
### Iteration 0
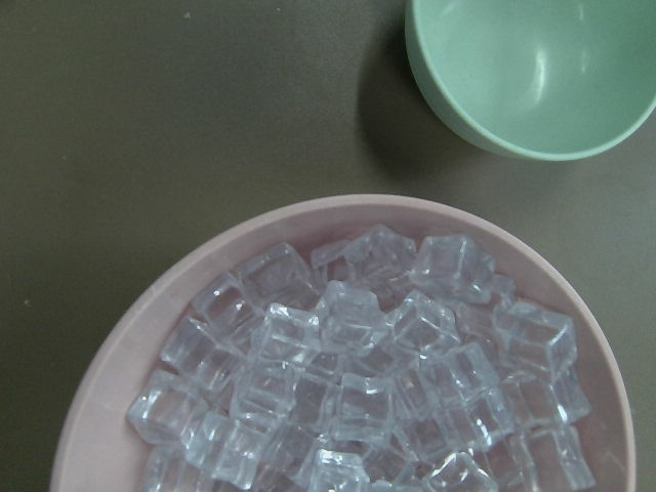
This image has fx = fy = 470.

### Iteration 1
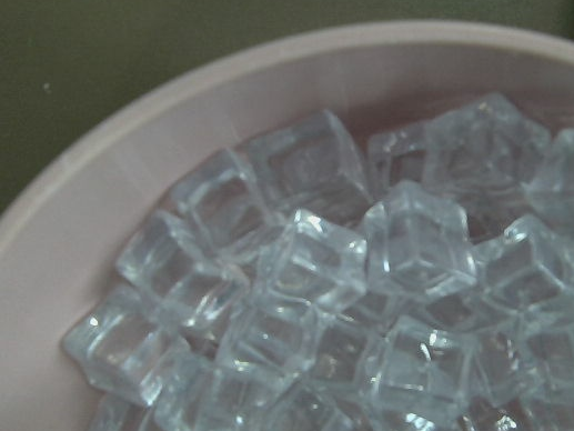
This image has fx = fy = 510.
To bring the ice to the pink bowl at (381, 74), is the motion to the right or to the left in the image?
right

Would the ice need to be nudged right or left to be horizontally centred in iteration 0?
left

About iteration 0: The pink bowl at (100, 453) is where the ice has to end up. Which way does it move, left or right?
left

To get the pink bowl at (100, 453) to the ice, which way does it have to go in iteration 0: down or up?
up

